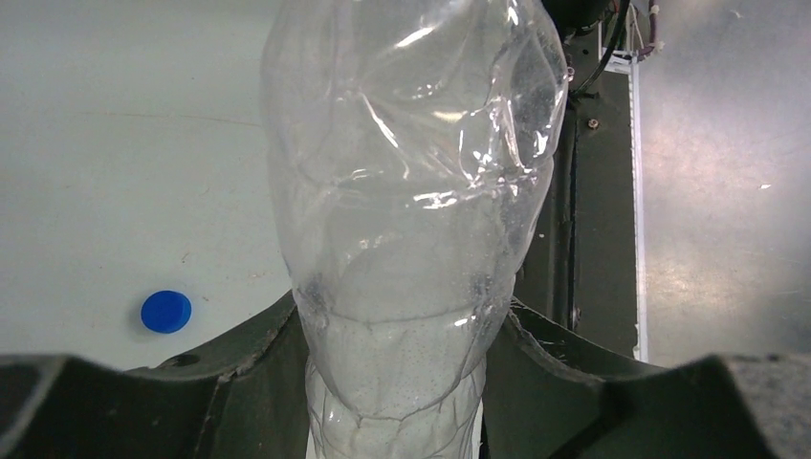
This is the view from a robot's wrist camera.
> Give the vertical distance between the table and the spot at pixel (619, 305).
0 inches
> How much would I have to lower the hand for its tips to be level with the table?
7 inches
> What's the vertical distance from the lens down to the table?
13 inches
